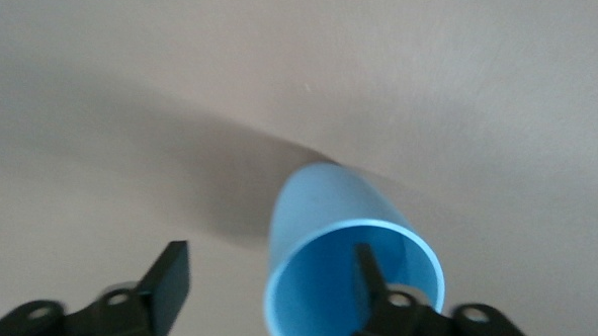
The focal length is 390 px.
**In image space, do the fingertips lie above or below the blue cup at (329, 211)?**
below

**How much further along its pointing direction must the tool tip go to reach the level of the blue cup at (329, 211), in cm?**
0.6

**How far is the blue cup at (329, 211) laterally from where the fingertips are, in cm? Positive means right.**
+2.6

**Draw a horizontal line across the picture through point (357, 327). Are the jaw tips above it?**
yes

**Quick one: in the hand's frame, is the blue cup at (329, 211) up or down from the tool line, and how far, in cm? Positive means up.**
+2.6

